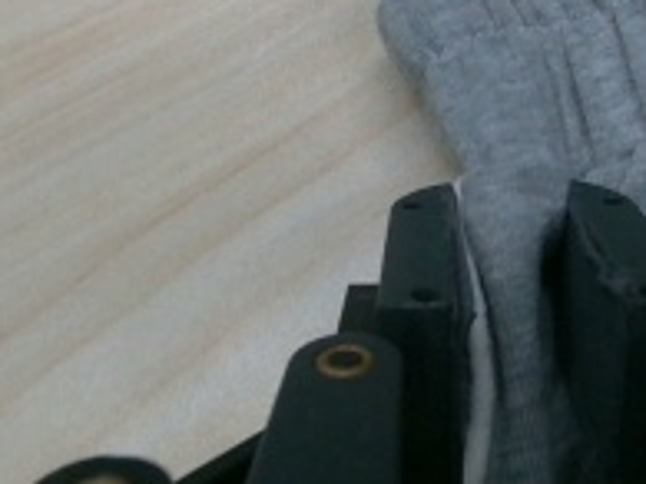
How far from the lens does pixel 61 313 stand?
13.5cm

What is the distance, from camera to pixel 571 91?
0.356ft

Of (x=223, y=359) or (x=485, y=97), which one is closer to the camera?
(x=485, y=97)

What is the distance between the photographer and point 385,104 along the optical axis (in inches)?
5.19

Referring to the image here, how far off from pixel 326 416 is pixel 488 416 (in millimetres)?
33

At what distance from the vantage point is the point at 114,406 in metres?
0.13

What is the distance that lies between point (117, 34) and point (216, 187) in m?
0.04

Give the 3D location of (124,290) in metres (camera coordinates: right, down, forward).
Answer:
(-0.034, 0.008, 0.134)

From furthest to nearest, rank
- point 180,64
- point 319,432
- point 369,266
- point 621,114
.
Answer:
point 180,64 > point 369,266 > point 621,114 > point 319,432

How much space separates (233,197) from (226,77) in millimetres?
25

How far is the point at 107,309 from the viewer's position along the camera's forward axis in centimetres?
13.3

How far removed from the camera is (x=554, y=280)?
92 millimetres

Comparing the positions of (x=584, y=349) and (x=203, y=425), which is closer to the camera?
(x=584, y=349)

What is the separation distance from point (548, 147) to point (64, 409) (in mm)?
90

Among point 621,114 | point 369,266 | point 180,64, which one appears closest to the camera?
point 621,114

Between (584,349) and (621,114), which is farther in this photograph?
(621,114)

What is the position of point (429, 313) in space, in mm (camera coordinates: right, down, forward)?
(11, 7, 73)

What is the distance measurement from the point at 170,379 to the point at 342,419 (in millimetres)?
71

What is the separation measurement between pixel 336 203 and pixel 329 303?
18 mm

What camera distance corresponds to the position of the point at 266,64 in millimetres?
141

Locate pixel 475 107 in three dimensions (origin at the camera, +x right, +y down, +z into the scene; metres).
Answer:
(0.023, -0.020, 0.105)

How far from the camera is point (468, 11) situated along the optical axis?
117mm

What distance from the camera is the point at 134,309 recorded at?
132 mm
